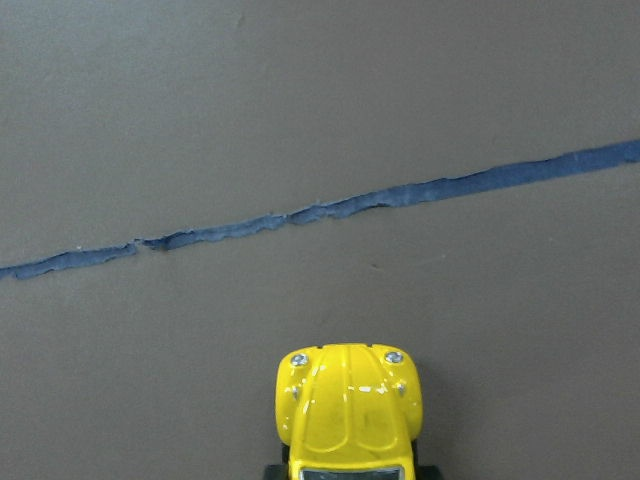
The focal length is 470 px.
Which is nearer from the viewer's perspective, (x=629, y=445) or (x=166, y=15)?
(x=629, y=445)

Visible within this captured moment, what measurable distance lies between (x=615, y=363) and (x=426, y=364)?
0.068m

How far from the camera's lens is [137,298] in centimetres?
19.6

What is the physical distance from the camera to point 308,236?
195mm

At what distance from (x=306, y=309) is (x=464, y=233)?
0.071 m

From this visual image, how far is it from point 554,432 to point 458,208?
3.54 inches

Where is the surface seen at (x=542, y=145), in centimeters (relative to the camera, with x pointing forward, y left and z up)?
(19.5, -9.3, 4.1)

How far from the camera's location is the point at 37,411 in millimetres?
188

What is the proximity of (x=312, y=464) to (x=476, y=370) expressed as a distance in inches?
2.97

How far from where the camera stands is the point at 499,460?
0.165m

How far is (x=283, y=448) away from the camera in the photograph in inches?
6.12

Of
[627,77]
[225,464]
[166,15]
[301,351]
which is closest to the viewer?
[301,351]

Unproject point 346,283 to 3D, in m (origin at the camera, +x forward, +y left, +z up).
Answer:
(0.188, -0.011, -0.016)

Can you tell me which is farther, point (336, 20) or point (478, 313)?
point (336, 20)

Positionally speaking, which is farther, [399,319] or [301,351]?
[399,319]

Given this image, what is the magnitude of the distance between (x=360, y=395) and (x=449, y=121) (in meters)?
0.126

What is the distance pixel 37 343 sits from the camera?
7.71 inches

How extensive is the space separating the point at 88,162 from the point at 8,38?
0.093m

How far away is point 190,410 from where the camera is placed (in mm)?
181

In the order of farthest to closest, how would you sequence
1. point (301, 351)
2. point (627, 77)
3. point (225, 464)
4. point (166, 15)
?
1. point (166, 15)
2. point (627, 77)
3. point (225, 464)
4. point (301, 351)

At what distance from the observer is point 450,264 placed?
0.609ft

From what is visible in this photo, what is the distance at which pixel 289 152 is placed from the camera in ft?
0.679

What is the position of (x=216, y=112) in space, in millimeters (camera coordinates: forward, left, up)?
(217, 48, 61)
